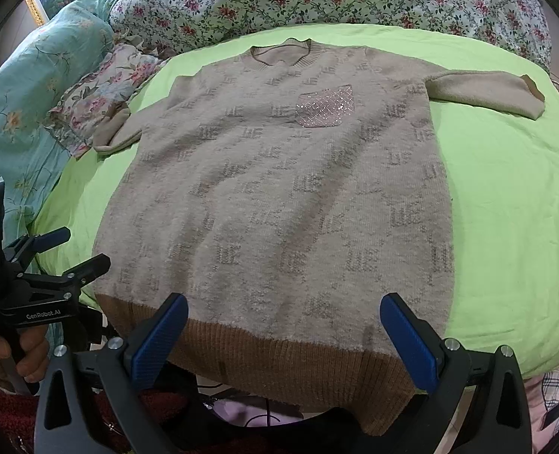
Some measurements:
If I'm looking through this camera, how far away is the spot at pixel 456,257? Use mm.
146

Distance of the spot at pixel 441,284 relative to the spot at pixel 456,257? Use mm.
43

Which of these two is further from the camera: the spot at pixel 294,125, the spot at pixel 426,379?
spot at pixel 294,125

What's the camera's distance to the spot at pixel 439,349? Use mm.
59

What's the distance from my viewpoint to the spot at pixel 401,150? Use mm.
194

